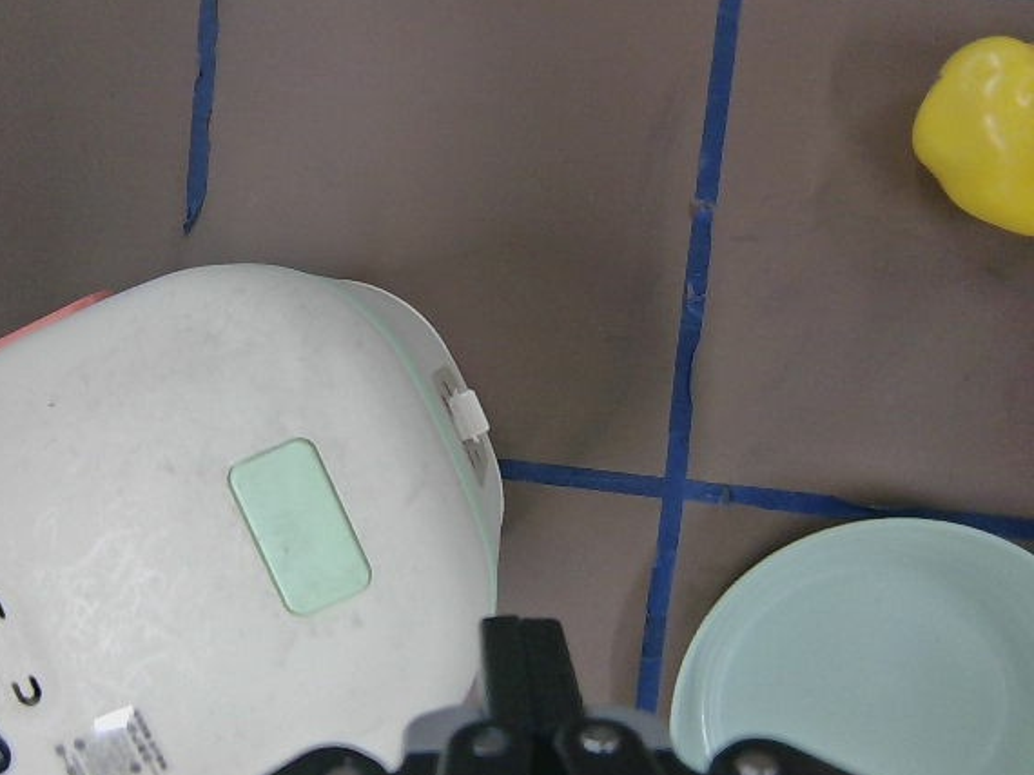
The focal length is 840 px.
A gripper closing on the mint-green button @ x=285, y=494 needs an opening of about 26 millimeters.
Along the camera's viewing axis, the mint-green button @ x=285, y=494 is 230 millimeters out.
Judging from the image, the mint-green button @ x=285, y=494 is about 45 millimeters long.
